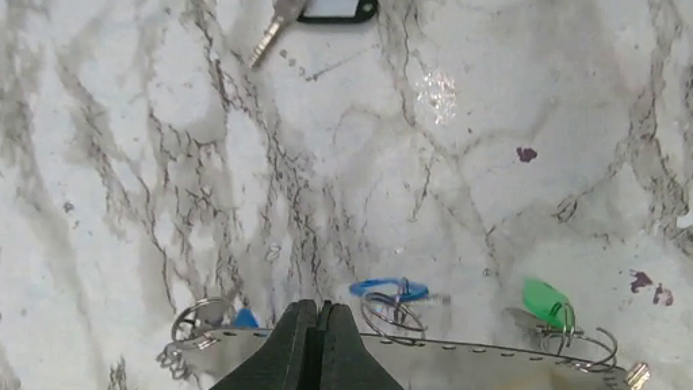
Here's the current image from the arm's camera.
Operator: what length is the green tag at <544, 301>
(Unit: inches)
Robot: 0.9 inches
Operator: What distance separates the green tag at <544, 301> from the camera (inches)?
Robot: 10.0 inches
Operator: How wide is the green tag at <544, 301>, for grasping purposes (inches)?
Robot: 0.6 inches
